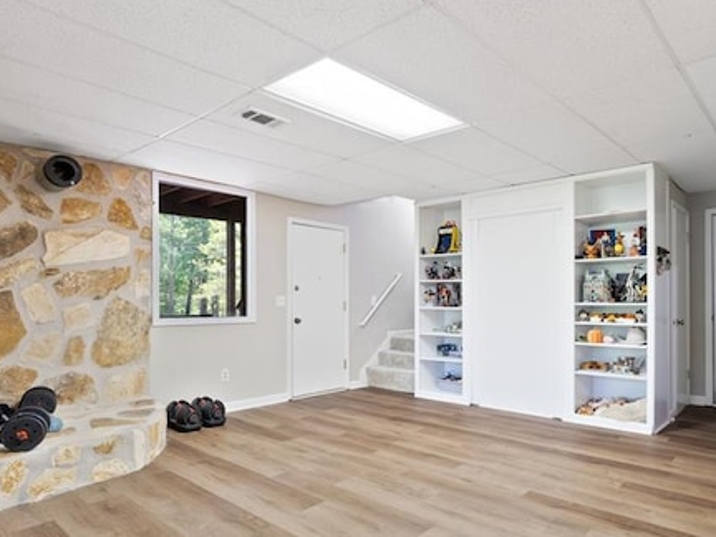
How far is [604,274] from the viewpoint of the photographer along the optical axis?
461 centimetres

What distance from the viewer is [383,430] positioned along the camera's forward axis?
171 inches

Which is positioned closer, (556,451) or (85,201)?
(556,451)

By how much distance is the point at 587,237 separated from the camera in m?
4.81

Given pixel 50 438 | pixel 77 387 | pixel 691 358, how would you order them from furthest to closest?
pixel 691 358 > pixel 77 387 > pixel 50 438

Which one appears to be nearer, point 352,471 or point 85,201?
point 352,471

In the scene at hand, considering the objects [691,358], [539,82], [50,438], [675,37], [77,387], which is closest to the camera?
[675,37]

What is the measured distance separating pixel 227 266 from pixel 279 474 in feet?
8.72

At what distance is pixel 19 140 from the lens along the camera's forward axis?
12.9 feet

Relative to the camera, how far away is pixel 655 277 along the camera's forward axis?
4123mm

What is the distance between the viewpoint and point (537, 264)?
4.84 meters

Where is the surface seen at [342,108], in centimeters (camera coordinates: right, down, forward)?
(-9, -102, 328)

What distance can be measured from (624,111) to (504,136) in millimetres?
789

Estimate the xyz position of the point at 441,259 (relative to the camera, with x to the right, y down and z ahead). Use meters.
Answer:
(1.04, -0.10, 6.03)

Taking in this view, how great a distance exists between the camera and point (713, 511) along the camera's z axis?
2.45 m

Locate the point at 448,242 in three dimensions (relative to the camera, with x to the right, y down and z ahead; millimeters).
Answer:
(1066, -289, 5744)

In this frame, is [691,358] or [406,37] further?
[691,358]

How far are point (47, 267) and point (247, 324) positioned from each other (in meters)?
1.86

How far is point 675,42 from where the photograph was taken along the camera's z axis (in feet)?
7.11

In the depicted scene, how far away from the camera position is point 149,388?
4672 millimetres

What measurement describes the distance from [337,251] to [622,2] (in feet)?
15.3

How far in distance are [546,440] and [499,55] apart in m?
2.99

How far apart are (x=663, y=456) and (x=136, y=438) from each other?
371 cm
